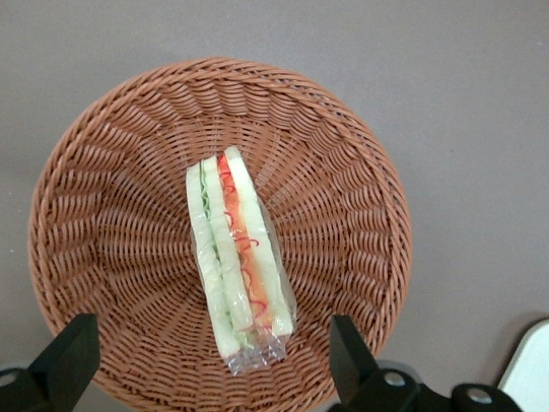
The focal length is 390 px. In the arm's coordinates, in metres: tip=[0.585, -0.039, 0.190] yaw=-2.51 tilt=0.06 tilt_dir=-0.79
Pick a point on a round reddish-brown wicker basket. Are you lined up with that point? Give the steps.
Round reddish-brown wicker basket: at (113, 181)
Going straight down, the gripper lands at: (227, 264)
Offset right in the picture ≈ -0.101 m
Offset up in the picture ≈ 0.047 m
Picture right, in the arm's axes = (cos(yaw), sin(yaw)) = (cos(-2.51), sin(-2.51)) = (-0.807, -0.590)
Picture up, in the arm's axes = (-sin(yaw), cos(yaw)) = (0.590, -0.807)
Move = offset right · picture right + offset up · picture up = -0.101 · (-0.807, -0.590) + 0.047 · (0.590, -0.807) = (0.109, 0.022) m
Goal = tip + move = (0.585, -0.039) + (0.109, 0.022) = (0.694, -0.017) m
Length of the move = √(0.109² + 0.022²) = 0.111 m
Lined up (within 0.02 m)? 0.111 ≥ 0.02, so no
